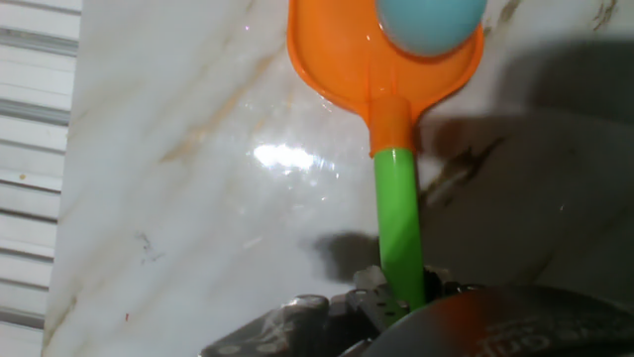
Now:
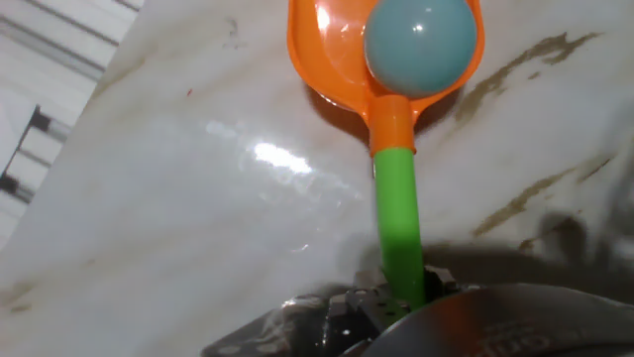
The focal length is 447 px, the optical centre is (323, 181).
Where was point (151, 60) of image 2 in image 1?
[81, 299]
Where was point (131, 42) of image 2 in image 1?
[58, 287]
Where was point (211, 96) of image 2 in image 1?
[147, 316]
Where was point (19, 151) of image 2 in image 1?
out of view
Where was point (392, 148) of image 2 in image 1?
moved
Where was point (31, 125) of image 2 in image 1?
out of view
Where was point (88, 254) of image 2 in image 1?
out of view
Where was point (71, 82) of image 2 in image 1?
[22, 339]
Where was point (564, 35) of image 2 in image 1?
[467, 150]
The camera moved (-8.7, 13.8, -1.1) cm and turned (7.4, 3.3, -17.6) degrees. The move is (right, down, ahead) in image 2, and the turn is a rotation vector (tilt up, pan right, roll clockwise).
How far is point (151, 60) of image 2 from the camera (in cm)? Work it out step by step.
Match in image 1: (81, 299)
Lens distortion: small
With the camera's turn undone = (81, 299) rotated by (-7.4, -3.3, 17.6) degrees = (3, 278)
Parallax in y = 278 - 60 = 218 px
Pixels from centre = 278 - 181 = 97 px
Depth = (focal length * move down - pixels from centre * move ahead) / parallax = (447 * 13.8 - 97 * (-1.1)) / 218 = (6168.6 - (-106.7)) / 218 = 6275.3 / 218 = 28.8 cm
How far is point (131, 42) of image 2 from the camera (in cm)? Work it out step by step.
Match in image 1: (58, 287)
Lens distortion: small
With the camera's turn undone = (58, 287) rotated by (-7.4, -3.3, 17.6) degrees = (-16, 258)
Parallax in y = 258 - 42 = 216 px
Pixels from centre = 258 - 181 = 77 px
Depth = (focal length * move down - pixels from centre * move ahead) / parallax = (447 * 13.8 - 77 * (-1.1)) / 216 = (6168.6 - (-84.7)) / 216 = 6253.3 / 216 = 29.0 cm
